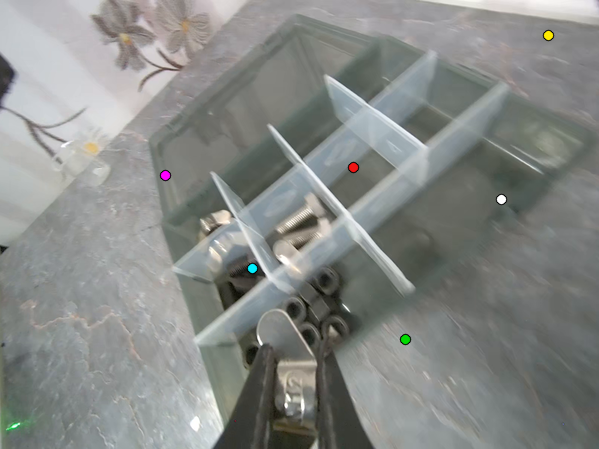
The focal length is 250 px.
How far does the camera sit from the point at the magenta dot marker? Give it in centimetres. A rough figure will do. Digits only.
36
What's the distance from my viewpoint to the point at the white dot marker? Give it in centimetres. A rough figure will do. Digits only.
21
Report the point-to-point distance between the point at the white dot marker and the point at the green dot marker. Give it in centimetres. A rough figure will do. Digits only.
13
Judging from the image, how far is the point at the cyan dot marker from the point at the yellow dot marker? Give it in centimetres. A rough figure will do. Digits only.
36
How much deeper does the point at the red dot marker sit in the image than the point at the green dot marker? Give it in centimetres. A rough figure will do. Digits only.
6
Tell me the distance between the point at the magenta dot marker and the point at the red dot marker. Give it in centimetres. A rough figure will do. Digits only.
27
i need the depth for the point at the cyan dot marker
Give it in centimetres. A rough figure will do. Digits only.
24
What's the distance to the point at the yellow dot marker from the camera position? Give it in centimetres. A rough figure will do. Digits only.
26
